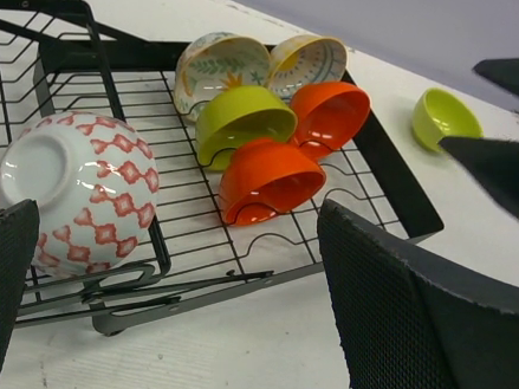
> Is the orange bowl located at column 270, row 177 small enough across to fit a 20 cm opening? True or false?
true
